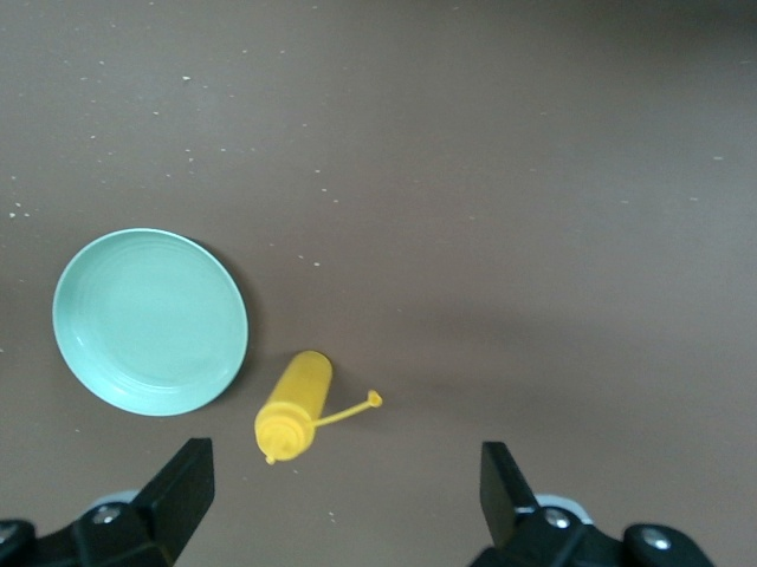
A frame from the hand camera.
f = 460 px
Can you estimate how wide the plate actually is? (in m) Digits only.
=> 0.199
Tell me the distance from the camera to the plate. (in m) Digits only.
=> 0.484
